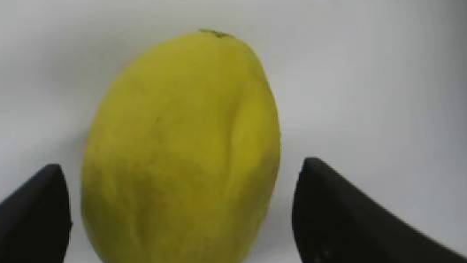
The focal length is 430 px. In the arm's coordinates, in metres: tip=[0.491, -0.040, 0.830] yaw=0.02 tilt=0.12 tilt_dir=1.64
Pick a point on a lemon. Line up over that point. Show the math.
Lemon: pixel (182, 164)
Going straight down, the gripper lands at: (184, 199)
Offset right in the picture ≈ -0.001 m
Offset up in the picture ≈ 0.015 m
Picture right, in the arm's axes = (cos(yaw), sin(yaw)) = (cos(0.02), sin(0.02)) = (1.000, 0.020)
Picture up, in the arm's axes = (-sin(yaw), cos(yaw)) = (-0.020, 1.000)
Move = offset right · picture right + offset up · picture up = -0.001 · (1.000, 0.020) + 0.015 · (-0.020, 1.000) = (-0.001, 0.015) m
New position = tip + move = (0.491, -0.040) + (-0.001, 0.015) = (0.490, -0.025) m
Length of the move = √((-0.001)² + 0.015²) = 0.015 m
Lined up already (within 0.02 m)? 0.015 < 0.02, so yes
